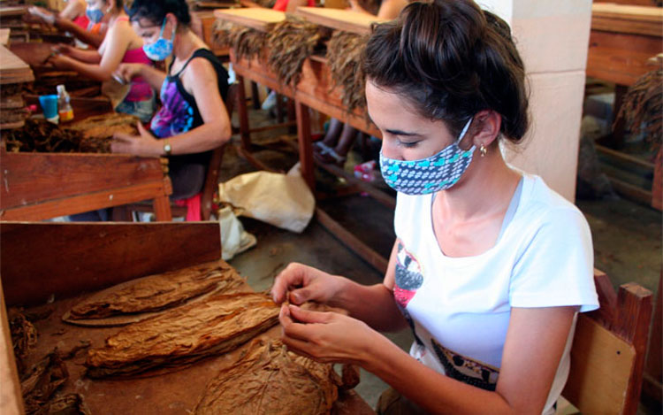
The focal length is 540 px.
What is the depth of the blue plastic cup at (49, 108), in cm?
331.6
